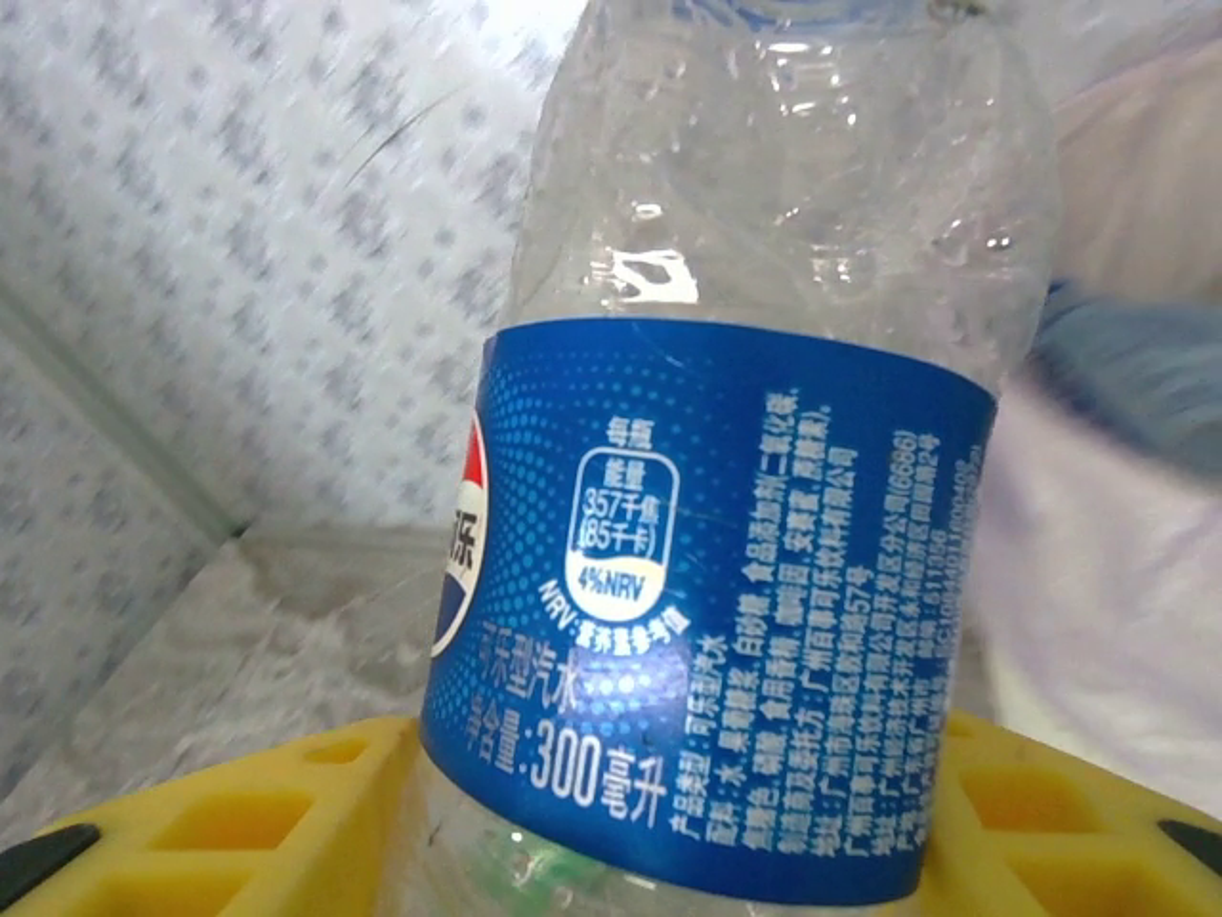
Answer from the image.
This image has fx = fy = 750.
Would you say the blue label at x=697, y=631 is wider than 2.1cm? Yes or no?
yes
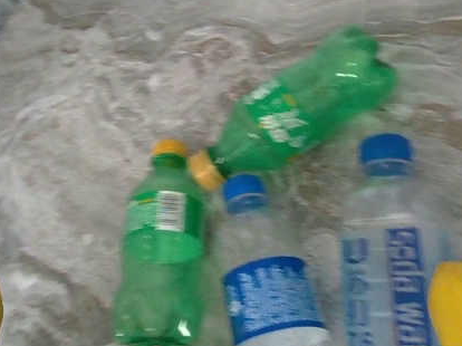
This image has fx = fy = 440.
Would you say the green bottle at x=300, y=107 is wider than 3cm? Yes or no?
yes
